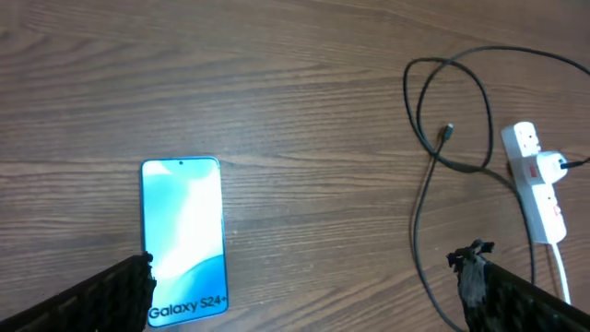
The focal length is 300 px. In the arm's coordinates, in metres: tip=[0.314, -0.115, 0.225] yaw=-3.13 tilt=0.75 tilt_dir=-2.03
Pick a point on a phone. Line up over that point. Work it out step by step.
Phone: at (182, 231)
Where the gripper would land: (205, 239)
Gap right in the picture ≈ -0.022 m
Gap up in the picture ≈ 0.007 m
Picture right, in the arm's axes = (cos(yaw), sin(yaw)) = (cos(-3.13), sin(-3.13)) = (-1.000, -0.012)
Picture up, in the arm's axes = (-sin(yaw), cos(yaw)) = (0.012, -1.000)
Move = gap right × picture right + gap up × picture up = -0.022 × (-1.000, -0.012) + 0.007 × (0.012, -1.000) = (0.022, -0.007) m
Target = tip + move = (0.314, -0.115) + (0.022, -0.007) = (0.336, -0.122) m
Length of the move = √(0.022² + (-0.007)²) = 0.023 m
Lined up already (within 0.02 m)? 0.023 ≥ 0.02, so no
